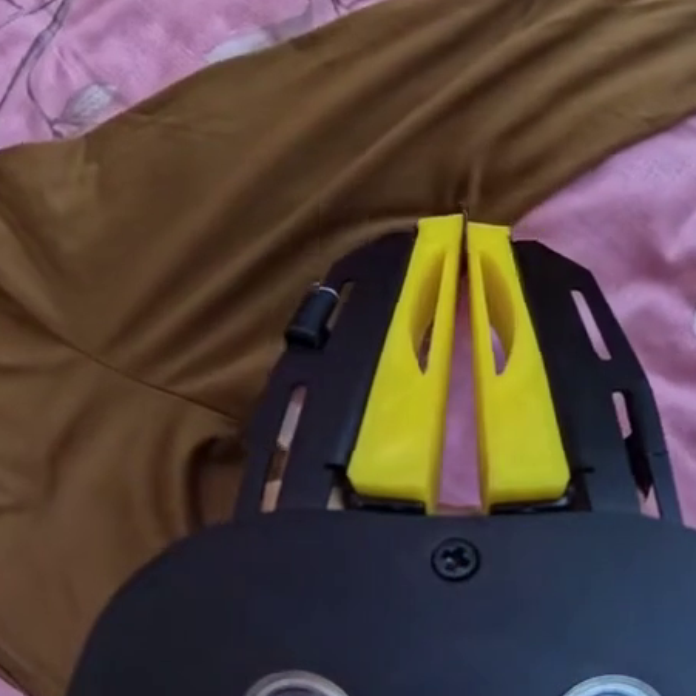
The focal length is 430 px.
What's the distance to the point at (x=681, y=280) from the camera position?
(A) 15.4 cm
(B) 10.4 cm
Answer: (A) 15.4 cm
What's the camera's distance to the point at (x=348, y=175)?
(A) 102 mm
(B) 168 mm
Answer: (B) 168 mm
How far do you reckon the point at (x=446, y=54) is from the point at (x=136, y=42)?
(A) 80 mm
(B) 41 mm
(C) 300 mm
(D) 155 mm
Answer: (D) 155 mm
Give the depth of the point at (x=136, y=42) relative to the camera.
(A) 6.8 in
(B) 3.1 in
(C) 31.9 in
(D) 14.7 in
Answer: (A) 6.8 in
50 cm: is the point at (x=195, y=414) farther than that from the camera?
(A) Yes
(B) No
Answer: (B) No
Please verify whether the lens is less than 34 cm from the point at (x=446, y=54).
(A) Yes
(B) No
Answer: (A) Yes
